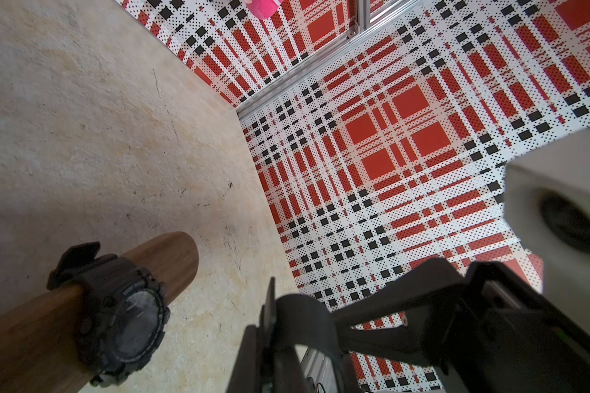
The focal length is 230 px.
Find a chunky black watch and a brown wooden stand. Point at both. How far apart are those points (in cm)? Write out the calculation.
Chunky black watch: at (124, 320), depth ≈ 12.7 cm
Brown wooden stand: at (11, 367), depth ≈ 9.4 cm
Offset in the image plane ≈ 2.6 cm
Depth offset = 12.7 − 9.4 = 3.3 cm
Total distance = √(offset in the image plane² + depth offset²) = √(2.6² + 3.3²) = 4.2 cm
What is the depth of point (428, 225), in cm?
62.7
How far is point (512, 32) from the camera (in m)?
0.596
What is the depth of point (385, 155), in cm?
68.0
